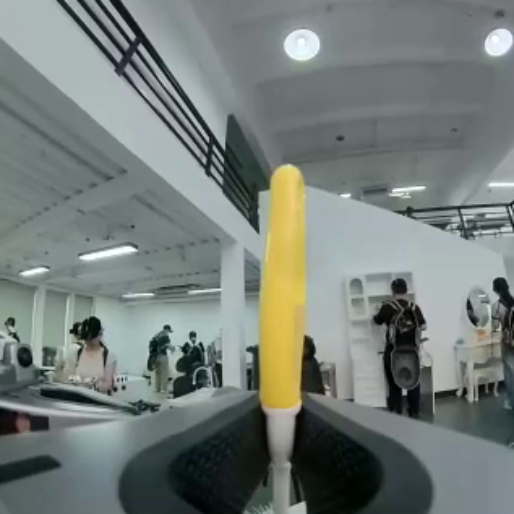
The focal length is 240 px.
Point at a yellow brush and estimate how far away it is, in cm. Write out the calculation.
Position in the image: (281, 326)
Opposite edges: (260, 351), (302, 351)
Apparent size = 302 - 260 = 42 px
Actual size ≈ 1.4 cm
Distance from the camera = focal length × actual size / apparent size = 240 × 1.4 / 42 = 8.0 cm
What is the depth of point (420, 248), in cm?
337.8
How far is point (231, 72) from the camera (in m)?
3.48
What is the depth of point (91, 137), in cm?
130.6
